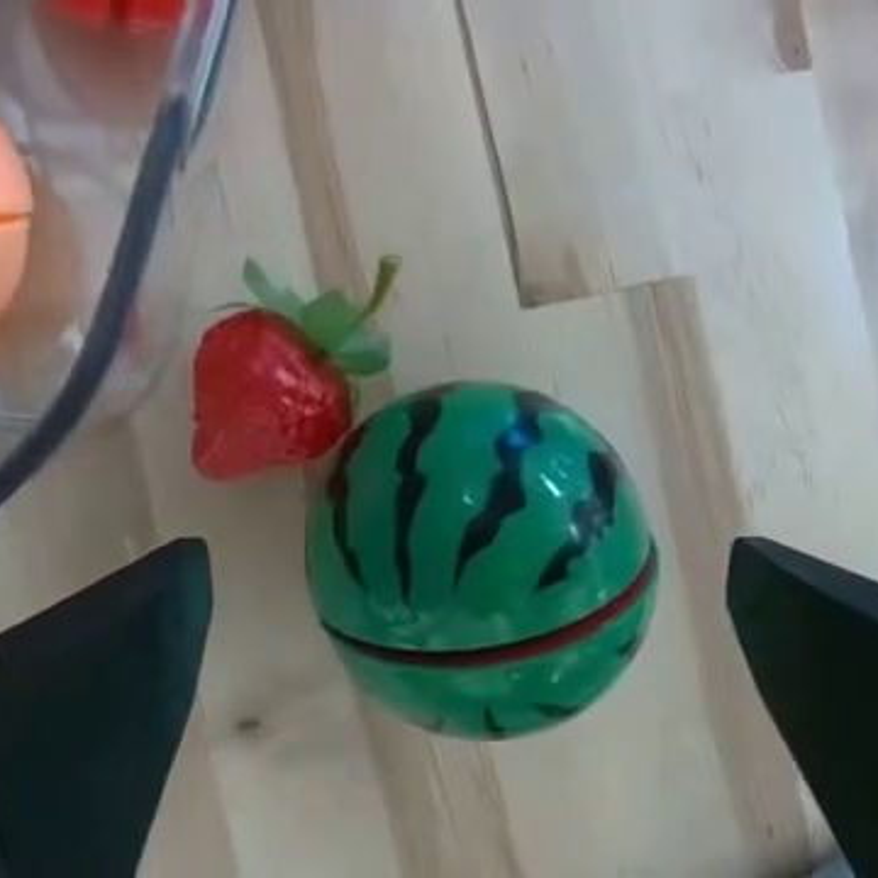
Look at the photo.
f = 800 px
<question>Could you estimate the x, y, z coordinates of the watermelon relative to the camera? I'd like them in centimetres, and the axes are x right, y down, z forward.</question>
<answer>[0.9, 1.8, 12.0]</answer>
